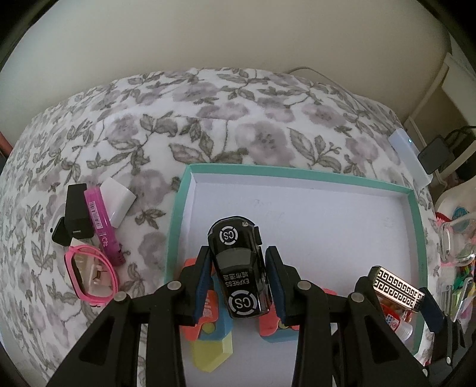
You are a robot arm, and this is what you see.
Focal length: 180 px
**Taking the black toy car seen at (233, 238) as reference, does the gold patterned lighter seen at (377, 273) lie to the right or left of it in the picture?
Options: left | right**
right

**Is the black toy car seen at (233, 238) over 7 cm across?
Options: No | Yes**
No

